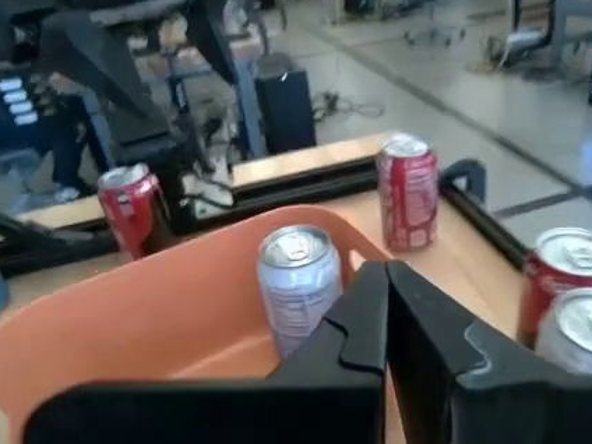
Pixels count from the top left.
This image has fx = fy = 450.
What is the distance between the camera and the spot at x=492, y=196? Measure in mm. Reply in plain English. The estimated depth of the spot at x=492, y=196 from the camera is 2200 mm.
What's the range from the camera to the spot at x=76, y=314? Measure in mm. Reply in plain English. The distance from the camera to the spot at x=76, y=314 is 371 mm.
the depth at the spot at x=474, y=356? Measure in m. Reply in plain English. Measured from the camera, the spot at x=474, y=356 is 0.061 m away.
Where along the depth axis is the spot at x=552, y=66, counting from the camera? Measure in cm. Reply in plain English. The spot at x=552, y=66 appears at a camera distance of 380.6 cm.
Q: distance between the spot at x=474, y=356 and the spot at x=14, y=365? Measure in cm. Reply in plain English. A straight line from the spot at x=474, y=356 to the spot at x=14, y=365 would be 36.4 cm long.
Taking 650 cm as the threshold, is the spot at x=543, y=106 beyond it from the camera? nope
